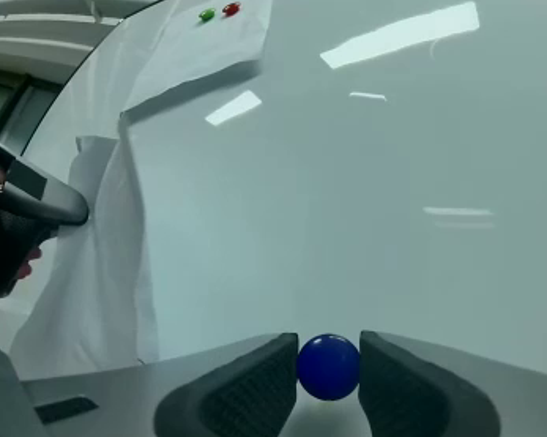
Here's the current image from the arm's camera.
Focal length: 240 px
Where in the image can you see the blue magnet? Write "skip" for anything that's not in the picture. (330, 373)
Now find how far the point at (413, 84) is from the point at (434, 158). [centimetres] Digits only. 7.3
